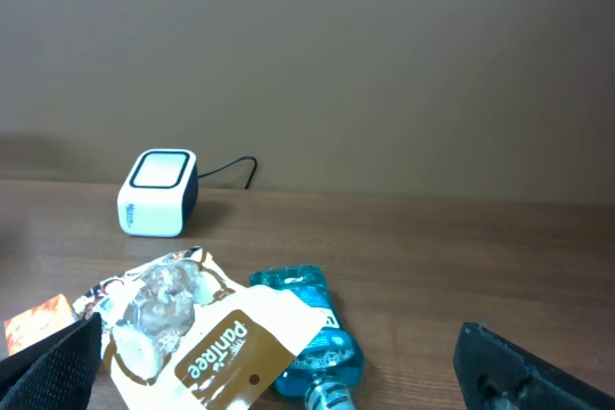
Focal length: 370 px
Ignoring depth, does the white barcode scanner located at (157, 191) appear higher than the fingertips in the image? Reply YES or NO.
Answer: YES
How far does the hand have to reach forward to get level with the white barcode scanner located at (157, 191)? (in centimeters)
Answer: 37
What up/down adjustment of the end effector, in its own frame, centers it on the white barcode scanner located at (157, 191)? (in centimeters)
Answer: down: 12
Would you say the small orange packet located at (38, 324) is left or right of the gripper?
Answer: left
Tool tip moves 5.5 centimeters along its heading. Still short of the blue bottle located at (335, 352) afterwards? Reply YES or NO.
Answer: YES
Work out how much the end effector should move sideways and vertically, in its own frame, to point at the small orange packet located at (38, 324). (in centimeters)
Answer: left: 20, down: 14
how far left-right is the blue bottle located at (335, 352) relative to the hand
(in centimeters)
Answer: right: 4
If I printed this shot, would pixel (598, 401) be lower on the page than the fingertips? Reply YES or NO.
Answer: YES
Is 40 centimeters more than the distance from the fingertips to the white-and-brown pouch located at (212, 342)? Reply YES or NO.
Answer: YES
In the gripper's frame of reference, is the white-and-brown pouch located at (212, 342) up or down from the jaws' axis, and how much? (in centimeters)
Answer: down: 15
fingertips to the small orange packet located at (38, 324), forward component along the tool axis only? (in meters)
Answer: 0.16
